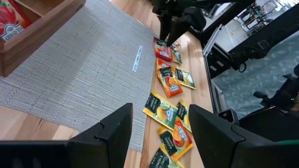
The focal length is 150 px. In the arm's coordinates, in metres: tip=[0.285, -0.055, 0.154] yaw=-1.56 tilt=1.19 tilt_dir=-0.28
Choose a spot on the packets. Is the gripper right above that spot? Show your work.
Packets: pixel (165, 79)
Where the gripper would land: (91, 162)
Error right in the picture ≈ 0.123 m
Error up in the picture ≈ 0.211 m
Picture right, in the arm's axes = (cos(yaw), sin(yaw)) = (cos(-1.56), sin(-1.56)) = (0.011, -1.000)
Picture up, in the arm's axes = (-sin(yaw), cos(yaw)) = (1.000, 0.011)
Move = error right * picture right + error up * picture up = 0.123 * (0.011, -1.000) + 0.211 * (1.000, 0.011) = (0.212, -0.121) m
Goal = tip + move = (0.285, -0.055) + (0.212, -0.121) = (0.497, -0.176) m
Length of the move = sqrt(0.212^2 + (-0.121)^2) = 0.244 m
Lined up (within 0.02 m)? 0.244 >= 0.02, so no
